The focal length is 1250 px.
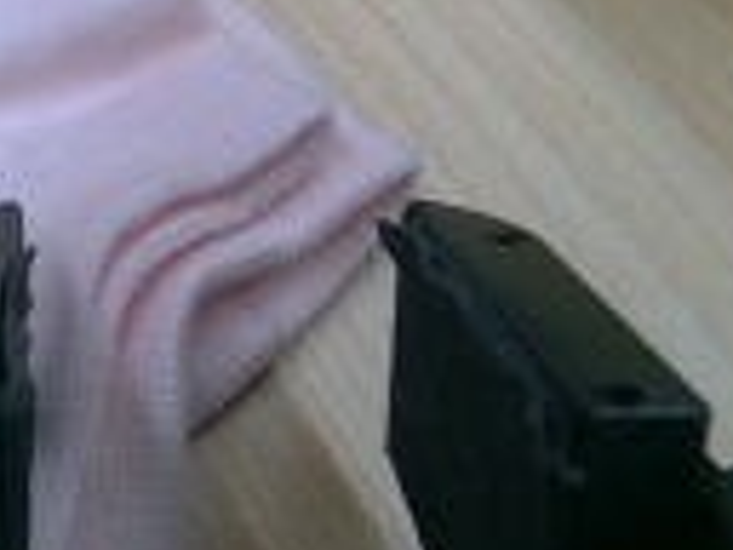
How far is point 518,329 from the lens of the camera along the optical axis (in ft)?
0.264

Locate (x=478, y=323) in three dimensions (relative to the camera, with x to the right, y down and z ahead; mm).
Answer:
(7, 3, 83)

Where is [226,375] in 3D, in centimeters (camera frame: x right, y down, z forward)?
(-1.3, 0.9, 10.9)

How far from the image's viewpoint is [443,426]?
0.089 meters

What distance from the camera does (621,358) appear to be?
78 millimetres

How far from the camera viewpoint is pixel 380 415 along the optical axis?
12.5 cm

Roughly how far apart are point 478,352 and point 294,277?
32 mm

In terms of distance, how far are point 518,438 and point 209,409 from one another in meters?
0.042

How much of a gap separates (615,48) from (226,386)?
0.065 m

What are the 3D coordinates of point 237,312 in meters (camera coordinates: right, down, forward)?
(-0.011, 0.003, 0.108)

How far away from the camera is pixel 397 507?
12.2 centimetres

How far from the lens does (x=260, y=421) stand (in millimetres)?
119

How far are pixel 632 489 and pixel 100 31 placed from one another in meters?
0.064

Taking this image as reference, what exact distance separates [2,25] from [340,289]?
0.039 metres

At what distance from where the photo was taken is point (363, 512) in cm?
12.1

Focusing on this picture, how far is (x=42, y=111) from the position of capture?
0.363 ft

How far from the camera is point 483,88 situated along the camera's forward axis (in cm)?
14.3

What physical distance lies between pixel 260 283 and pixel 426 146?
36 millimetres
